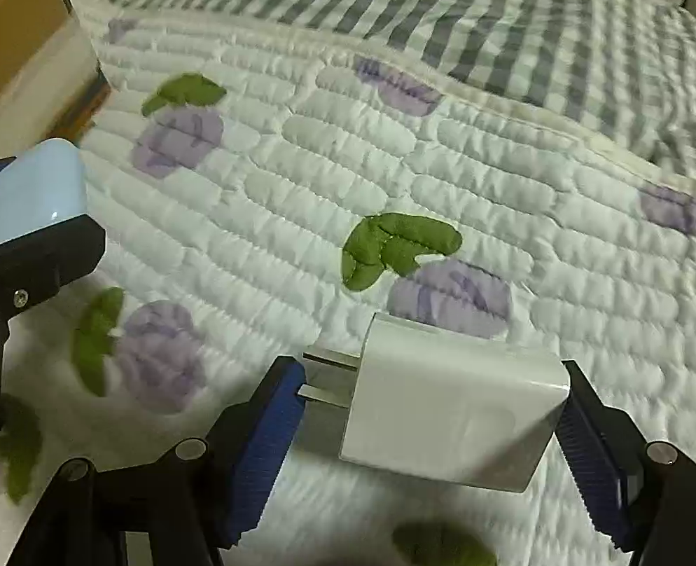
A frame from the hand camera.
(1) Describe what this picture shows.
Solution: A gripper with dark fingers holds a white plug-in adapter with two metal prongs, with a light blue object on a black part at the left edge.
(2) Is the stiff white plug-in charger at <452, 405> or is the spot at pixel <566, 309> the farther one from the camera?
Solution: The spot at pixel <566, 309>.
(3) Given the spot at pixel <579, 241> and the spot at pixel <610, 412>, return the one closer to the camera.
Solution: The spot at pixel <610, 412>.
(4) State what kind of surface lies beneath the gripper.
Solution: It is a white quilted fabric with purple flowers and green leaves.
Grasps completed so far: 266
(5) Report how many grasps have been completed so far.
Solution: 266 grasps
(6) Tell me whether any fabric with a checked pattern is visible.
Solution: Yes, there is.
